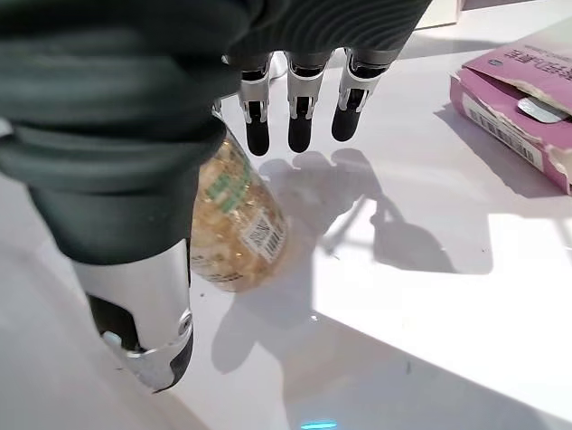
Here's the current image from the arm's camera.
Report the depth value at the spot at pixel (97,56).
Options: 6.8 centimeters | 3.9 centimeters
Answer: 3.9 centimeters
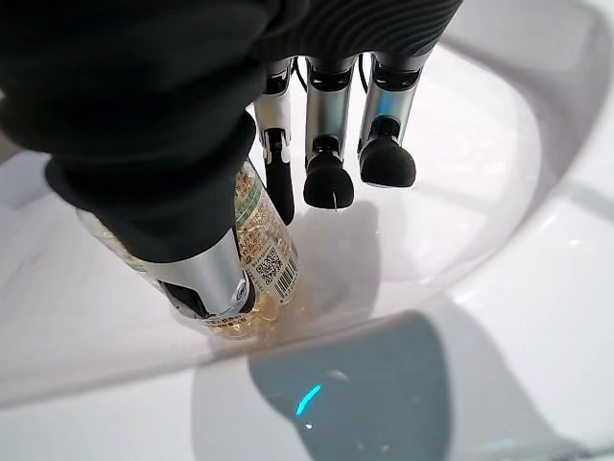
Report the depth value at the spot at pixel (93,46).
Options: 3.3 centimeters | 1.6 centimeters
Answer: 3.3 centimeters
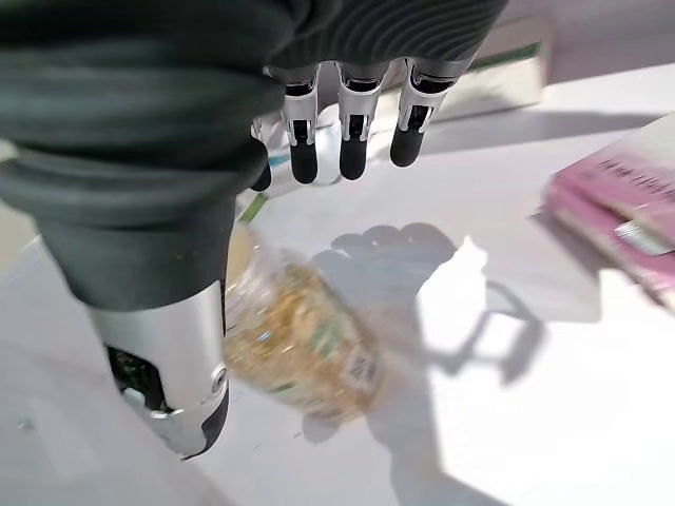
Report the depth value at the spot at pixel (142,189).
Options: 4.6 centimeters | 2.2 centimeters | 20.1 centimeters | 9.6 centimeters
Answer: 4.6 centimeters
